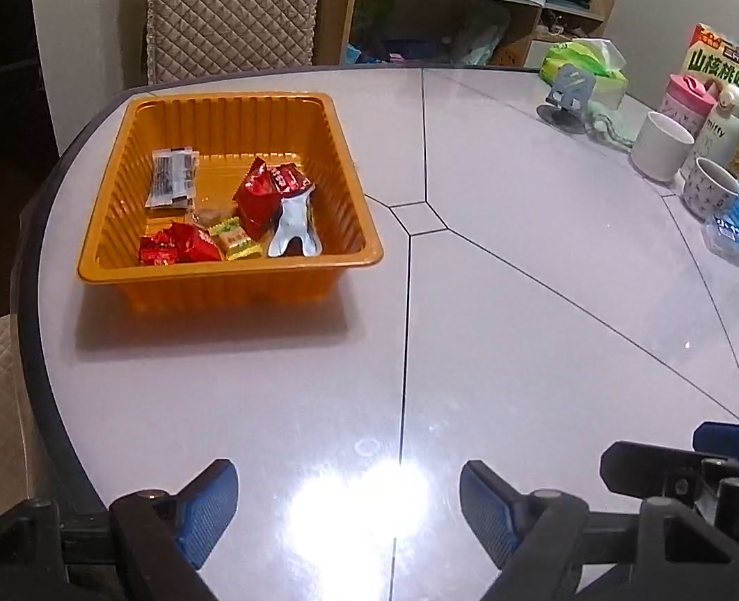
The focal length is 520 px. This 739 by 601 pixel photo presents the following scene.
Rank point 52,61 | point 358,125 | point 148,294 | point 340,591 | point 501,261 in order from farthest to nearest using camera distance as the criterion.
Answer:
point 52,61 > point 358,125 > point 501,261 > point 148,294 > point 340,591

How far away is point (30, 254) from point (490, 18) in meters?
1.479

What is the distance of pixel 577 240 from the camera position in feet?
1.815

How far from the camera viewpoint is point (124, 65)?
1.310 meters

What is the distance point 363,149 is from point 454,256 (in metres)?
0.192

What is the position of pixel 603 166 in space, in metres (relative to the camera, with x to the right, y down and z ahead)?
(0.347, -0.204, 0.699)

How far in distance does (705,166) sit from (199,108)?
2.347 ft

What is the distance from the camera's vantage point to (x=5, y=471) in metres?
0.557

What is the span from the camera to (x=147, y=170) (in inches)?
19.05

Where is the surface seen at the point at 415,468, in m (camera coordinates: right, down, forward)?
(0.032, 0.114, 0.340)

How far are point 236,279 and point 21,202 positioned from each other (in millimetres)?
1636

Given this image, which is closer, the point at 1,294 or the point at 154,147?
the point at 154,147

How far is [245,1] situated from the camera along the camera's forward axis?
1.114m

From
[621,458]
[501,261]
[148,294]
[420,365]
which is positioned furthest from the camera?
[501,261]

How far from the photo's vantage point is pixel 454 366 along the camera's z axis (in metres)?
0.405

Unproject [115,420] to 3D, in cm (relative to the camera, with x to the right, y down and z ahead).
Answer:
(-17.7, 8.1, 32.3)

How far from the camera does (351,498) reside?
0.318 m

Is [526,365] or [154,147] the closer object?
[526,365]

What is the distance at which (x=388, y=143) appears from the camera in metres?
0.618

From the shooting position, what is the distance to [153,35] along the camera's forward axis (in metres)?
1.063

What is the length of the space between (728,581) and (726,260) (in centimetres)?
72.5

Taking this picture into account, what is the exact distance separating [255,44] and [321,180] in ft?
3.066

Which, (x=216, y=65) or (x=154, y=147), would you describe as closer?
(x=154, y=147)
